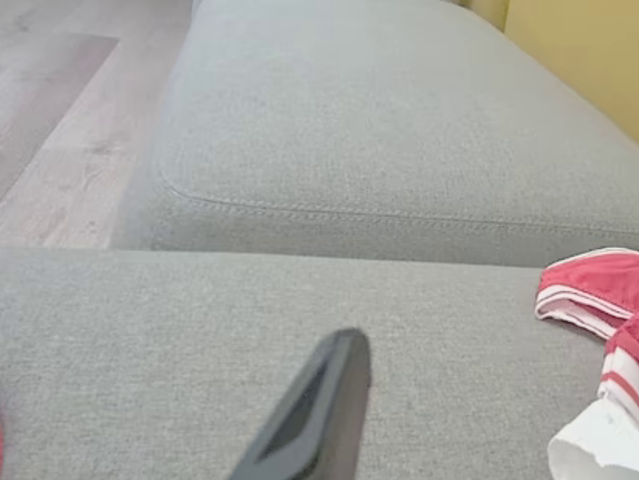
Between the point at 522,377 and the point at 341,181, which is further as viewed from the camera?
the point at 341,181

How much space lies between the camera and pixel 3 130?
1.615 metres

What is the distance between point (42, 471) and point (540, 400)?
7.69 inches

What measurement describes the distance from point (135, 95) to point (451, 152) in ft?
4.429

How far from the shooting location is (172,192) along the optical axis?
0.638m

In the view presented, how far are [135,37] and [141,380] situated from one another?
2203 millimetres

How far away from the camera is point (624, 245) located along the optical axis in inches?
25.60

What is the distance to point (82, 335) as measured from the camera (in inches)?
14.39

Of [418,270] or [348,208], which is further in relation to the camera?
[348,208]

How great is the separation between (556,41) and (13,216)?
918mm

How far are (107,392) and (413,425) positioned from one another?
0.122 m

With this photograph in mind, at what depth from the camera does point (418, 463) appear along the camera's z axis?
0.287m

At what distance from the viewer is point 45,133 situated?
162.4 centimetres

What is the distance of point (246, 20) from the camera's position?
109.9 cm

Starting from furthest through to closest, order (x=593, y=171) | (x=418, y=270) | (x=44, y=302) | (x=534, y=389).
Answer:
(x=593, y=171)
(x=418, y=270)
(x=44, y=302)
(x=534, y=389)

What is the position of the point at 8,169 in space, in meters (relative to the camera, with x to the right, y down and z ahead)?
(-0.513, -0.116, 1.456)

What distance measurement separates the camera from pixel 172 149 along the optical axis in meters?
0.695

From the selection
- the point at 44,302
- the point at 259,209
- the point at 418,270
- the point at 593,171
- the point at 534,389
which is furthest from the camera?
the point at 593,171

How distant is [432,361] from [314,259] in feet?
0.452

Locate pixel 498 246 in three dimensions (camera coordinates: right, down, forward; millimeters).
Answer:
(151, 5, 631)

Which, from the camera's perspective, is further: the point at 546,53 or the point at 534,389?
the point at 546,53

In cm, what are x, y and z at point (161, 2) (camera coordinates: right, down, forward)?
(-52.7, -82.8, 290.6)

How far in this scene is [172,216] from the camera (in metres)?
0.629
